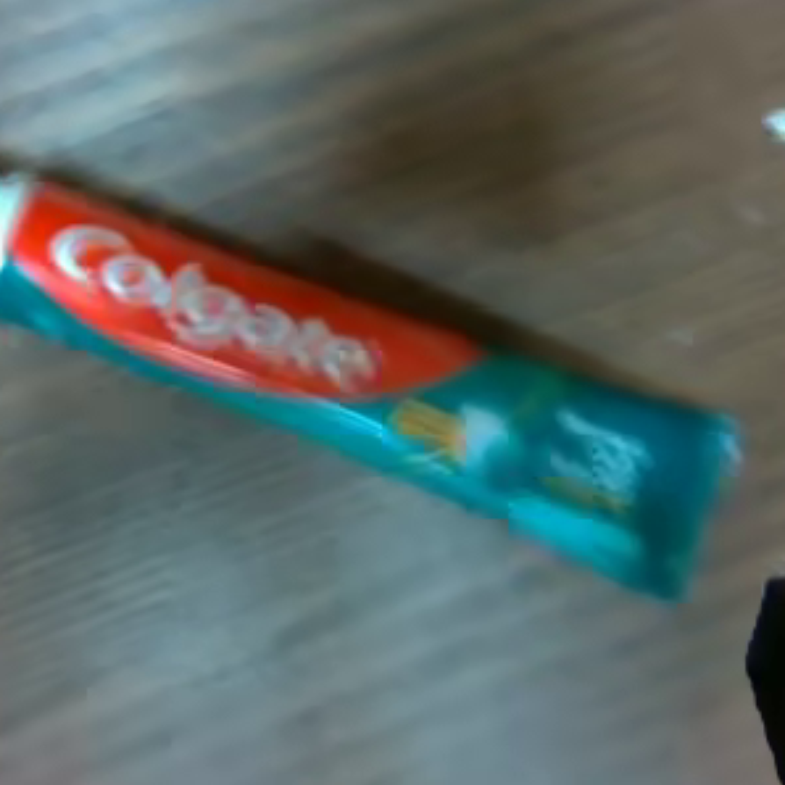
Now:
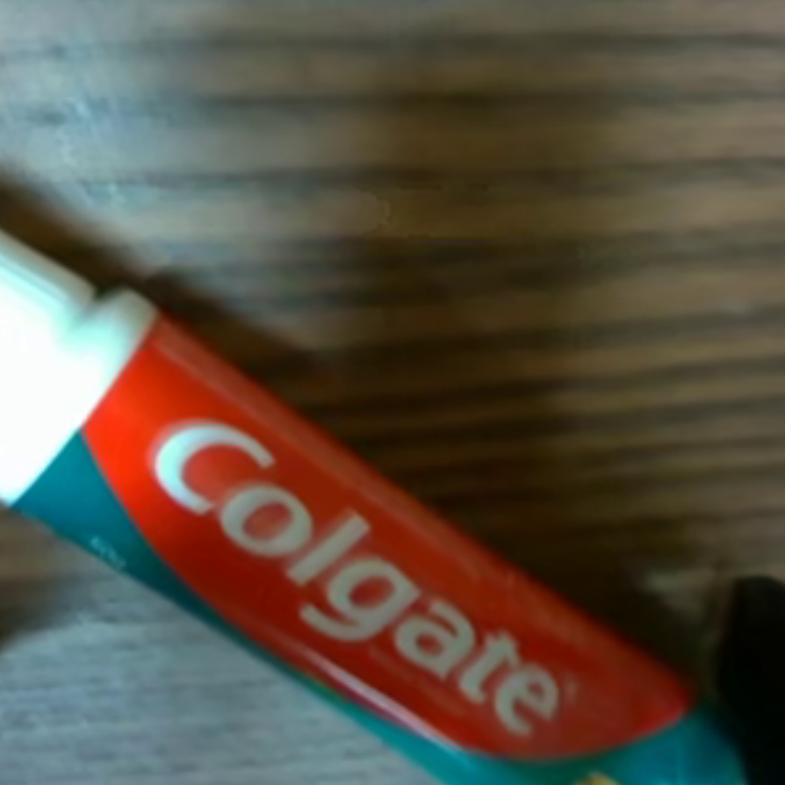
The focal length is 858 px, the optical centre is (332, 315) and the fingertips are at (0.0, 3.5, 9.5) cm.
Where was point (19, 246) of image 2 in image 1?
out of view
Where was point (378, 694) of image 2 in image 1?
[240, 374]
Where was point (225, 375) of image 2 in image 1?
[92, 201]
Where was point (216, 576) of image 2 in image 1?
[107, 315]
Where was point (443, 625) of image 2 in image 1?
[267, 317]
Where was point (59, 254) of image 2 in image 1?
out of view
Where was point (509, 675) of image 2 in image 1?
[326, 344]
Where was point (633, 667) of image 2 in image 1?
[422, 332]
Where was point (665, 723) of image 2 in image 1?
[459, 366]
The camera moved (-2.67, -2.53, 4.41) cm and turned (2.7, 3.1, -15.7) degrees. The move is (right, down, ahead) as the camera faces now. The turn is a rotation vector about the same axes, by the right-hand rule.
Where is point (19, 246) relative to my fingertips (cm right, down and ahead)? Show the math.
Same point in image 1: out of view, so can't triangulate
Estimated depth ≈ 7.8 cm
Right of the camera = (x - centre x) × depth / focal length = (19 - 332) × 7.8 / 858 = -2.8 cm
Down from the camera = (y - centre y) × depth / focal length = (246 - 315) × 7.8 / 858 = -0.6 cm
From the fingertips = (right, down, depth) - fingertips = (-2.8, -0.6, 7.8) - (0.0, 3.5, 9.5) = (-2.8, -4.1, -1.7) cm
Between the fingers? no
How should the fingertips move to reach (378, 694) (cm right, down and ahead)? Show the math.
Same point in image 1: (240, 374)
Lens distortion: small
Without the rotation = (240, 374) rotated by (-2.7, -3.1, 15.7) degrees = (175, 381)
Shift in y = 381 - 694 = -313 px
Pixels from centre = 381 - 315 = 66 px
Depth = (focal length × move down - pixels from centre × move ahead) / shift = (858 × (-2.53) - 66 × 4.41) / (-313) = (-2170.74 - 291.06) / (-313) = -2461.8 / (-313) = 7.9 cm
Right of the camera = (x - centre x) × depth / focal length = (378 - 332) × 7.9 / 858 = 0.4 cm
Down from the camera = (y - centre y) × depth / focal length = (694 - 315) × 7.9 / 858 = 3.5 cm
From the fingertips = (right, down, depth) - fingertips = (0.4, 3.5, 7.9) - (0.0, 3.5, 9.5) = (0.4, 0.0, -1.6) cm
Between the fingers? yes
